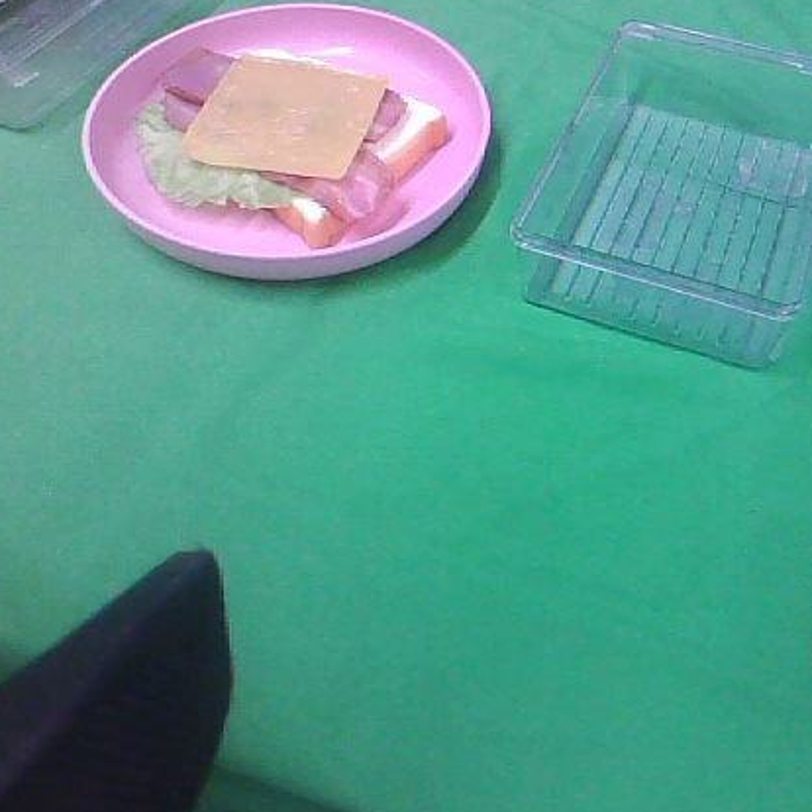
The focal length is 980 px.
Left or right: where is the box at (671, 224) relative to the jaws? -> right
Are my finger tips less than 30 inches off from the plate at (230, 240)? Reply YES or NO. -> YES.
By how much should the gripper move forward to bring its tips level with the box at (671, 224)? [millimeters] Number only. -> 396
